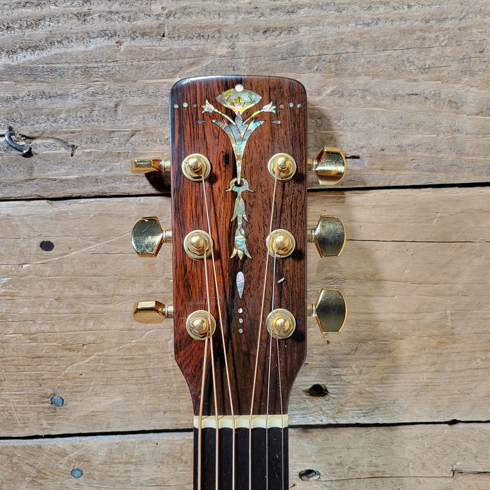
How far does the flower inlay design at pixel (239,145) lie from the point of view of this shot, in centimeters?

Depth: 31.0 cm.

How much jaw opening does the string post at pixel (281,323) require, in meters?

I'd say 0.014 m.

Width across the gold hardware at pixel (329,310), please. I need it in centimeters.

Around 2.0 cm, I'd say.

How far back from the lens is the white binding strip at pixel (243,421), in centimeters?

31.1 cm.

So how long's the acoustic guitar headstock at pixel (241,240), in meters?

Probably 0.158 m.

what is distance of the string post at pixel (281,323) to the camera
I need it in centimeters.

About 30.5 cm from the camera.

